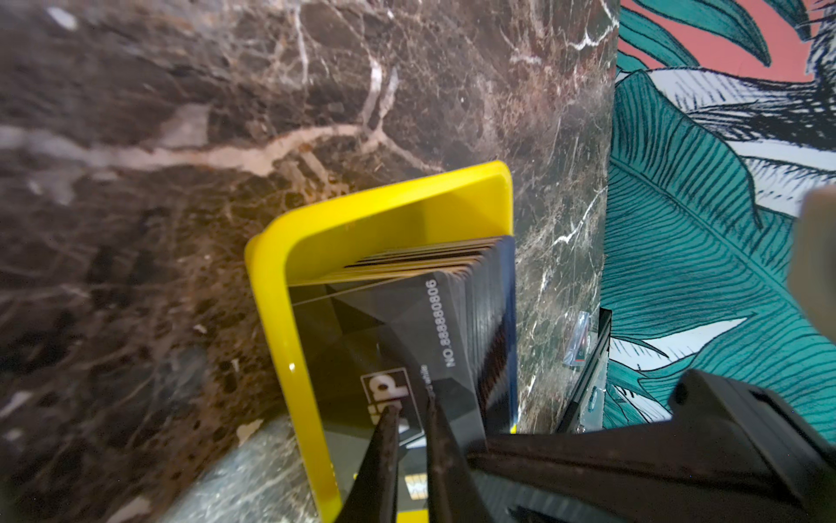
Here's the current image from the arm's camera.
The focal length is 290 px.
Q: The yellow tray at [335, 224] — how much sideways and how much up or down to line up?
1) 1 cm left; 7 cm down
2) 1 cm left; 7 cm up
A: 2
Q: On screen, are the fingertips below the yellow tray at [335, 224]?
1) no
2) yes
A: 2
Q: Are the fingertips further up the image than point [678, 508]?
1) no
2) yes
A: 2
